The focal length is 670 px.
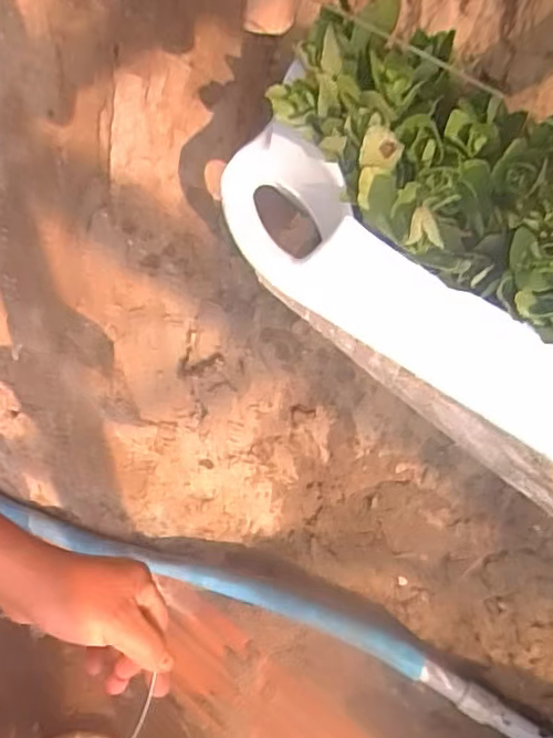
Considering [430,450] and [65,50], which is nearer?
[430,450]

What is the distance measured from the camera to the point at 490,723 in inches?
32.91

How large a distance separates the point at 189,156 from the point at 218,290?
15.4cm

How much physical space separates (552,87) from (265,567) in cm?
72.3

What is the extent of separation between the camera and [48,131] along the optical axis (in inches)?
36.50

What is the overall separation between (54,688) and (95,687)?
7.4 centimetres

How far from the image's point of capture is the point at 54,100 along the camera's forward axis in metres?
0.907

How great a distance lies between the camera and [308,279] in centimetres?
53.5

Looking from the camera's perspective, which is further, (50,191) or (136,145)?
(50,191)

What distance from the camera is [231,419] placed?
888 mm

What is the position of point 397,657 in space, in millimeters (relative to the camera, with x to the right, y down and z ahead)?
(162, 388, 860)

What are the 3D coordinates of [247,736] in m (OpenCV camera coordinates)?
(-0.049, 0.614, 1.050)

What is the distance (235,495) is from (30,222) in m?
0.487

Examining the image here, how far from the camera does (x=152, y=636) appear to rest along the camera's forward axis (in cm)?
44.9

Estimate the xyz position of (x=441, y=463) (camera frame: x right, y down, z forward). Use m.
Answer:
(0.190, 0.112, 0.774)

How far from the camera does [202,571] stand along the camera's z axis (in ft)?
3.248

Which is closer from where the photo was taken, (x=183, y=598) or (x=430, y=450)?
(x=430, y=450)

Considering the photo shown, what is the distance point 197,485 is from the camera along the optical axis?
3.473 ft

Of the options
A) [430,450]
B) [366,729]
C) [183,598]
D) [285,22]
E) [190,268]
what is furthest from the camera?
[183,598]

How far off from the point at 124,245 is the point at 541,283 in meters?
0.566

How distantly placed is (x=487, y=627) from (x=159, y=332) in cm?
57.2

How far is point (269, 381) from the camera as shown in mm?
838

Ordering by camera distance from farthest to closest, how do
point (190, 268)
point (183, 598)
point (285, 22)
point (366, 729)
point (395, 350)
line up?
point (183, 598)
point (366, 729)
point (190, 268)
point (395, 350)
point (285, 22)
